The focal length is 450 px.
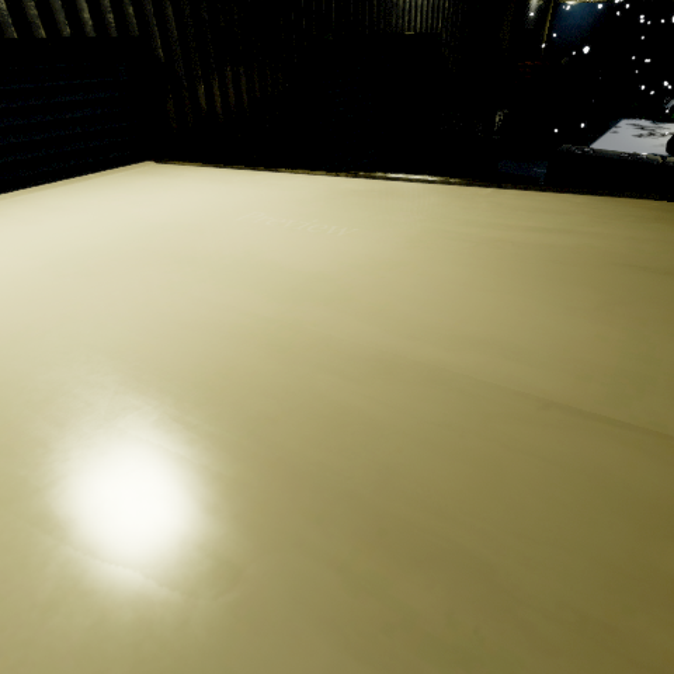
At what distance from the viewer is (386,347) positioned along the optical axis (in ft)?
3.44

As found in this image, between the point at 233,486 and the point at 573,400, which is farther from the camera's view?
the point at 573,400

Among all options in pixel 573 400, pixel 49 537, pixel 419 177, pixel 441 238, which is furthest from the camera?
pixel 419 177

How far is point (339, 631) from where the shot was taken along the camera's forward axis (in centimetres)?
52

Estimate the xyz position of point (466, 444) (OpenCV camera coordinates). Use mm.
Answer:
(226, 186, 756)

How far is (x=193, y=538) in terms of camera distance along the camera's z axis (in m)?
0.66

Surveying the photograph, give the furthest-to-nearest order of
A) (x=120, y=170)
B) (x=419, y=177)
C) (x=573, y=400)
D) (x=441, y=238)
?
(x=120, y=170)
(x=419, y=177)
(x=441, y=238)
(x=573, y=400)

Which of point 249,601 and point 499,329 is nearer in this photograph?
point 249,601

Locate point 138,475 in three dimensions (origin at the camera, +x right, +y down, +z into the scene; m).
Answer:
(-0.34, 0.24, 0.78)

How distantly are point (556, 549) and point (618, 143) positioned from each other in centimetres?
2307

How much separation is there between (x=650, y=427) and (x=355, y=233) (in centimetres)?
127

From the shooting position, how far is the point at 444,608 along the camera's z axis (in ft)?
1.73

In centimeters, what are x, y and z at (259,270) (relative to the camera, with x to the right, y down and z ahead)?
(-26, -22, 155)

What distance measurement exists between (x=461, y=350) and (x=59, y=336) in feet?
3.50

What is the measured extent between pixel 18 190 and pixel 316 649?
3883 mm

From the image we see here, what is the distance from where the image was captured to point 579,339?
3.26ft

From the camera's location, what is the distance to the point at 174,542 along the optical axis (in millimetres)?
657

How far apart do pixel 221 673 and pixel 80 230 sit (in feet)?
7.09

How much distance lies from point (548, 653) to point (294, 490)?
0.40 metres

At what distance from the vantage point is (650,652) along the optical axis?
1.51 ft

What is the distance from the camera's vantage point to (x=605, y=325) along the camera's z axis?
103 centimetres

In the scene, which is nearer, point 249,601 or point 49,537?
point 249,601

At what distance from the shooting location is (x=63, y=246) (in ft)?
6.53
